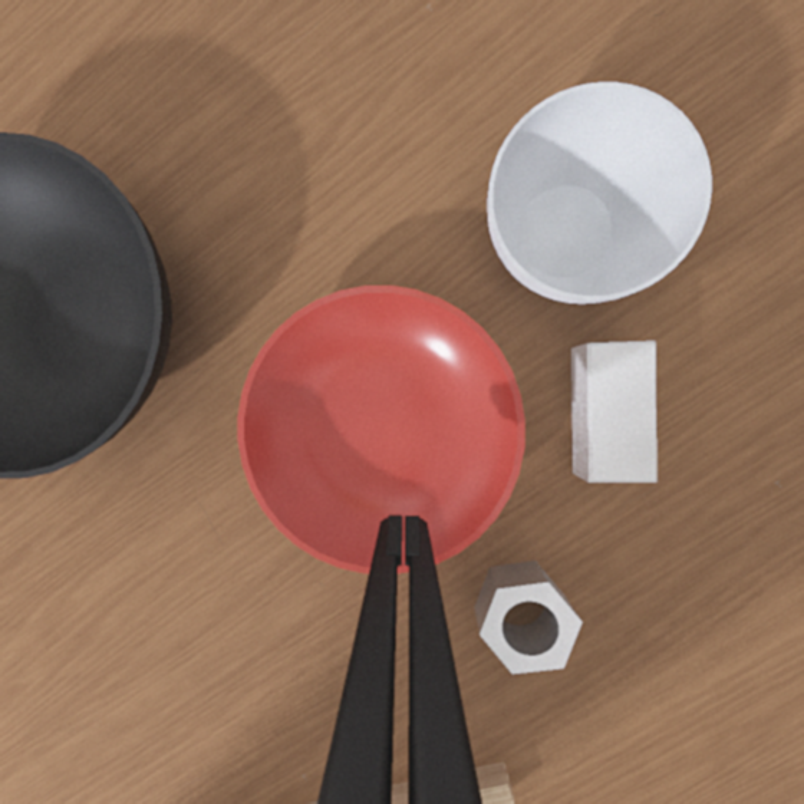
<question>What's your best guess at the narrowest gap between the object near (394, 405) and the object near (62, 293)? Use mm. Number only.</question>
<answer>35</answer>
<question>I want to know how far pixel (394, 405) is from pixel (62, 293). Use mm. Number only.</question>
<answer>185</answer>
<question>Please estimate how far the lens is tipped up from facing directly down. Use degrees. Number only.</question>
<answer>5</answer>
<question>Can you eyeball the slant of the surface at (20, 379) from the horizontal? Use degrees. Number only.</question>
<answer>30</answer>
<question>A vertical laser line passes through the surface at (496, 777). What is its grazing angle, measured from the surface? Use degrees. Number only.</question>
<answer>0</answer>
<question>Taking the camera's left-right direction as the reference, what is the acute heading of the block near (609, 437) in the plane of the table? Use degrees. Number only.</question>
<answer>88</answer>
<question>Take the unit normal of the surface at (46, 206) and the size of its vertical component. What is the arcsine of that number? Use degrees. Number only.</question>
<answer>50</answer>
